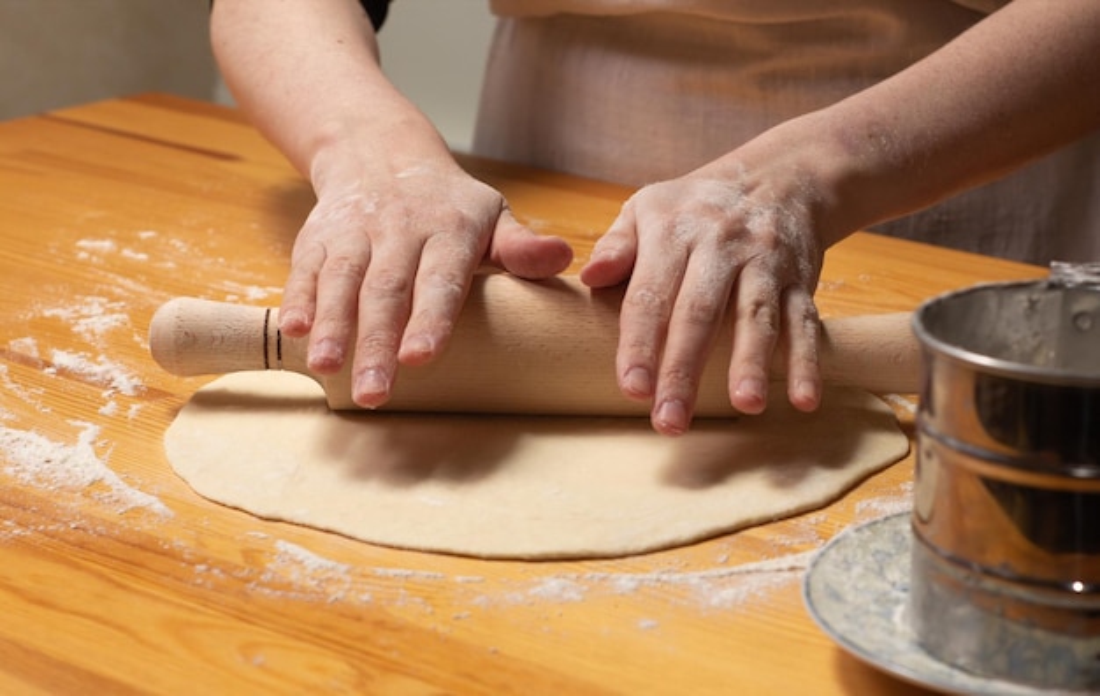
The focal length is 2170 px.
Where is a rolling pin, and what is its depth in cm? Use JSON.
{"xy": [519, 354], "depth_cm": 111.0}
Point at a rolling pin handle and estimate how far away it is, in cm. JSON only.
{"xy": [217, 338], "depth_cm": 112.4}
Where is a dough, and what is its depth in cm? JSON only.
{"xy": [519, 468], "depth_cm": 108.2}
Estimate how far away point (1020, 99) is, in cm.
127.8
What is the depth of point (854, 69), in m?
1.462
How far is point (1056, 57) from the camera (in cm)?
128.1
